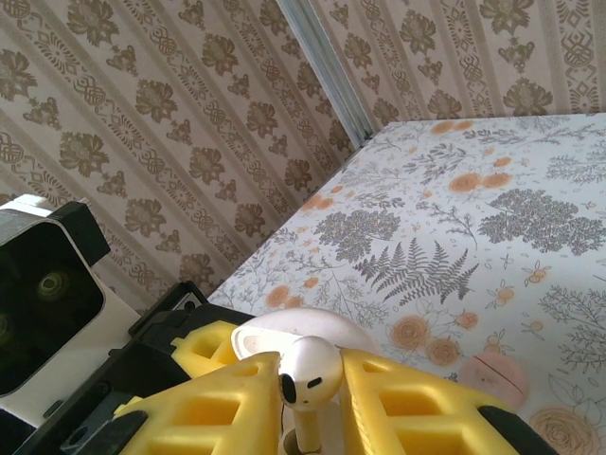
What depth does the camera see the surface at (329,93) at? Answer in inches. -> The surface at (329,93) sits about 30.9 inches away.
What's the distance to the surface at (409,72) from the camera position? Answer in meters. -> The depth is 0.651 meters.
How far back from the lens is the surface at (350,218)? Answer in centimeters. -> The surface at (350,218) sits about 58.6 centimeters away.
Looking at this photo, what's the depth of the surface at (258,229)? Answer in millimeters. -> Roughly 758 millimeters.
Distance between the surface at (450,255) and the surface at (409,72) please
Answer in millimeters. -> They're about 381 millimeters apart.
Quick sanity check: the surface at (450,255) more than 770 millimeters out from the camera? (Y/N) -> N
